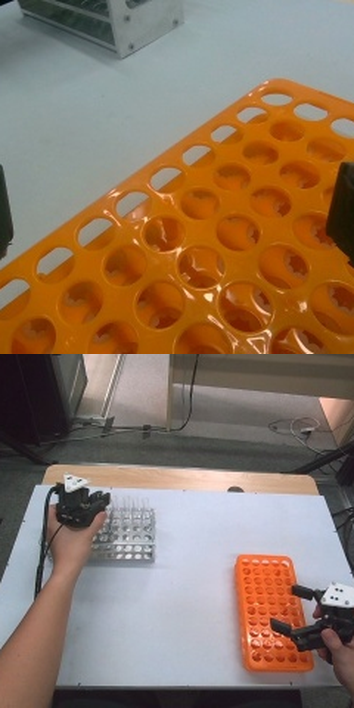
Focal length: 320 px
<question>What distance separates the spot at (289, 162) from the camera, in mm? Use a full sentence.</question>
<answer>In this image, the depth of the spot at (289, 162) is roughly 164 mm.</answer>
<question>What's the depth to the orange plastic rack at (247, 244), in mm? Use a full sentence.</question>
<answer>The depth of the orange plastic rack at (247, 244) is 141 mm.</answer>
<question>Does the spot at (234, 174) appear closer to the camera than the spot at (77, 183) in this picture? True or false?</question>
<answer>true</answer>
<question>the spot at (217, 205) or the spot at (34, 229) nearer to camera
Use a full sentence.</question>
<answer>Comparing how far the spot at (217, 205) and the spot at (34, 229) are from the camera, the nearer is the spot at (217, 205).</answer>
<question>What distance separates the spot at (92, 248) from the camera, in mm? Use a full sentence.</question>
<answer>From the viewpoint of this photo, the spot at (92, 248) is 143 mm away.</answer>
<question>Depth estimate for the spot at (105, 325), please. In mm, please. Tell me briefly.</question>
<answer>The depth of the spot at (105, 325) is 119 mm.</answer>
